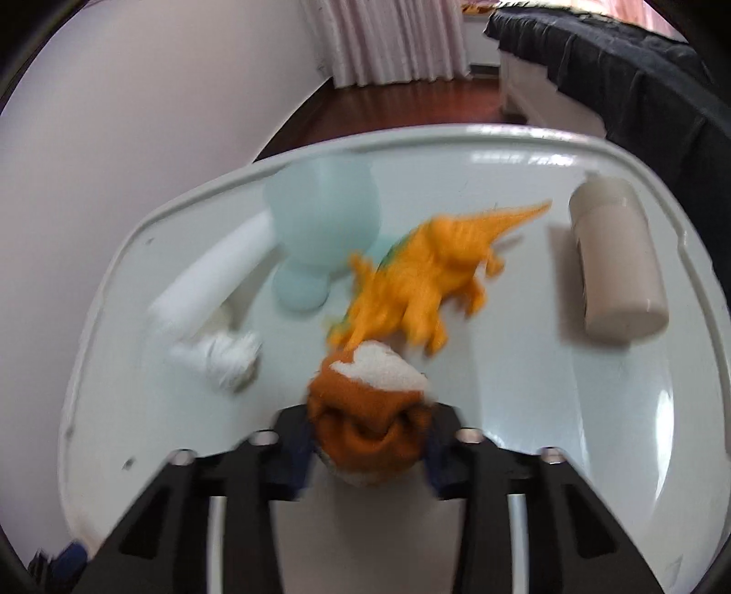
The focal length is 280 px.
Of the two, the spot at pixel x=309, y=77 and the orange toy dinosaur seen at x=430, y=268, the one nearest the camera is the orange toy dinosaur seen at x=430, y=268.
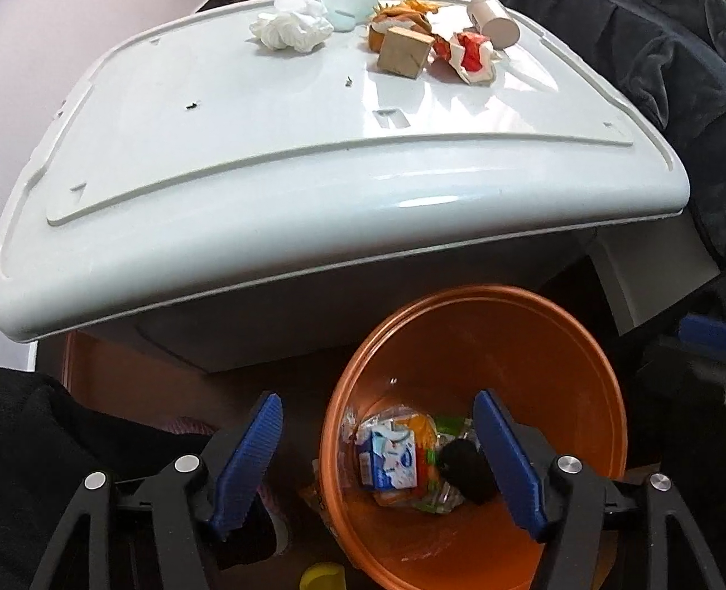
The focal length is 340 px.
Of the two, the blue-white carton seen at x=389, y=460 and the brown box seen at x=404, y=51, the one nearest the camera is the brown box.
